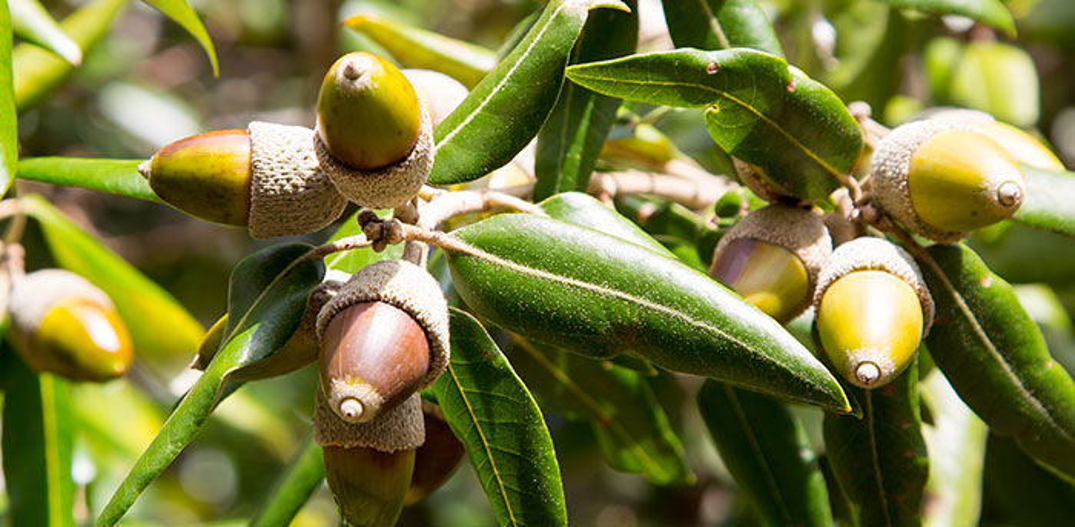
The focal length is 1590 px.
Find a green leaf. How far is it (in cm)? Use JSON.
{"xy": [627, 306], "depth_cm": 19.7}
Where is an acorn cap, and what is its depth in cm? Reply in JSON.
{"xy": [386, 177], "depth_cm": 19.2}
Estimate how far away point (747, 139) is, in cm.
22.0
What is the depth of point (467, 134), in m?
0.216
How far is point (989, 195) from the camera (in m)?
0.209
